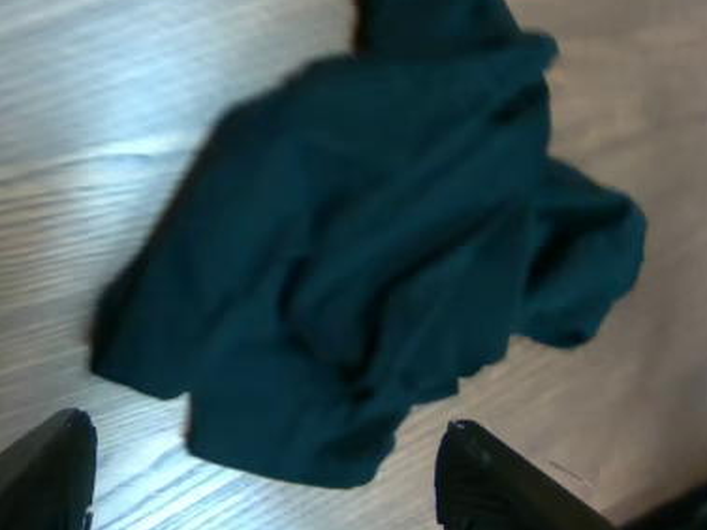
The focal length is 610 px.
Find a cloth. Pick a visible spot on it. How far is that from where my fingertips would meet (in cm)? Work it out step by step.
Where the fingertips would meet: pixel (265, 441), depth ~ 9.5 cm
Cloth: pixel (378, 235), depth ~ 34.9 cm
Forward = object depth - fingertip depth = 34.9 - 9.5 = 25.4 cm
Right of the fingertips ~ 6.2 cm
Down from the fingertips ~ -2.8 cm
Straight-line distance = sqrt(forward**2 + right**2 + down**2) = sqrt(25.4**2 + 6.2**2 + (-2.8)**2) = 26.3 cm
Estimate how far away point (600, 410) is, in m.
0.45
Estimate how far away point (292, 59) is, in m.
0.36
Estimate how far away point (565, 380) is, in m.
0.44
